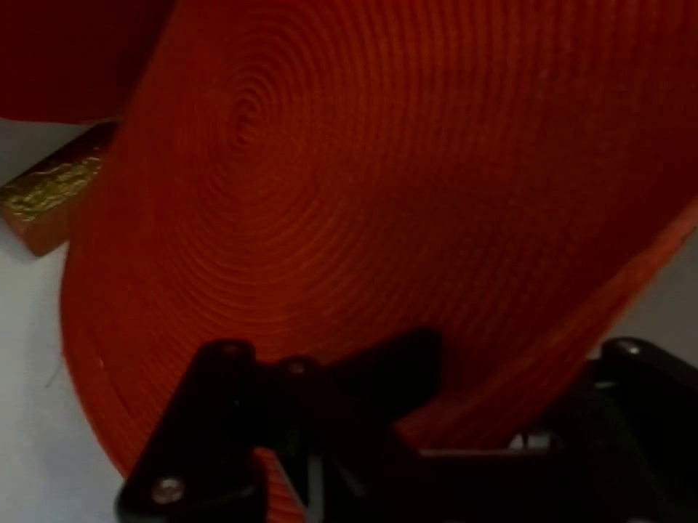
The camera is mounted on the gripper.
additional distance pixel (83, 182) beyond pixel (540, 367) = 0.259 m
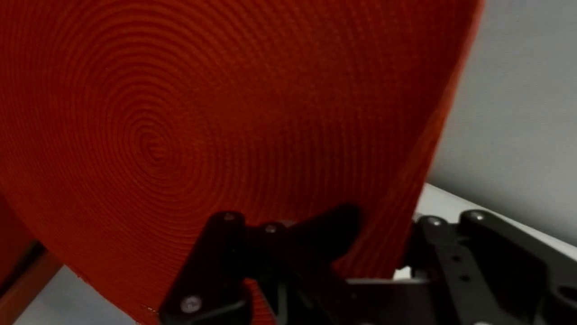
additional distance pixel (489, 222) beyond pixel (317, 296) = 0.031 m
